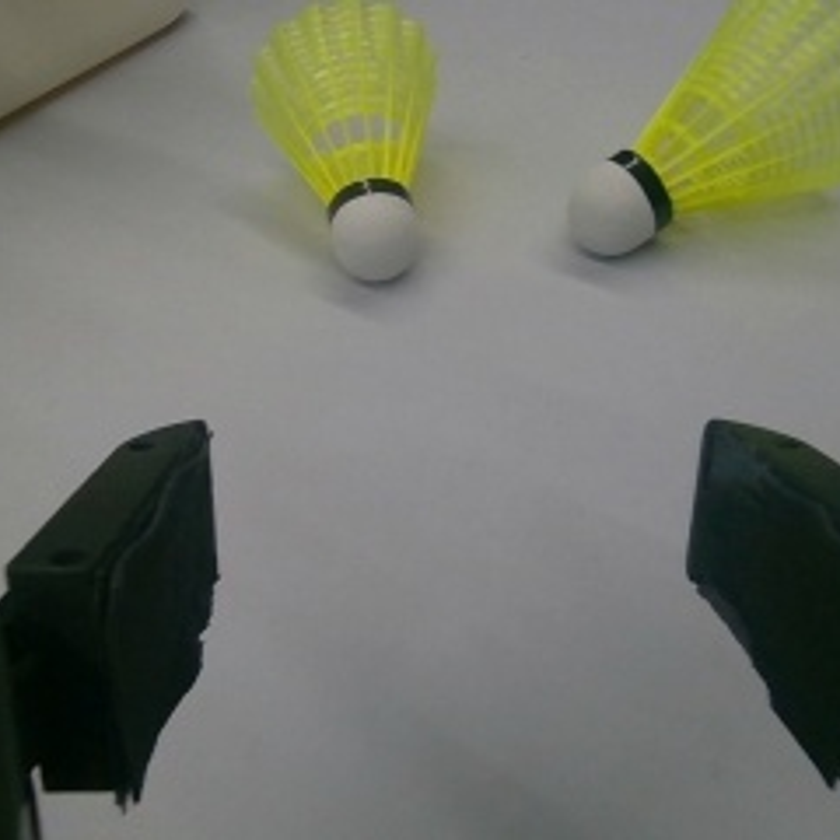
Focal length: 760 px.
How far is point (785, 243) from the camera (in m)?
0.226
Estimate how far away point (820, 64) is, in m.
0.197
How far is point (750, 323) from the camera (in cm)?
20.7
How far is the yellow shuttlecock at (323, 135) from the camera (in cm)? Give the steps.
Physical size ≈ 4.8 cm
Edges: (269, 130), (419, 146)
Size in pixels = √((419 − 269)² + (146 − 130)²) = 151 px
Depth = focal length × physical size ÷ size in pixels = 760 × 4.8 ÷ 151 = 24.2 cm
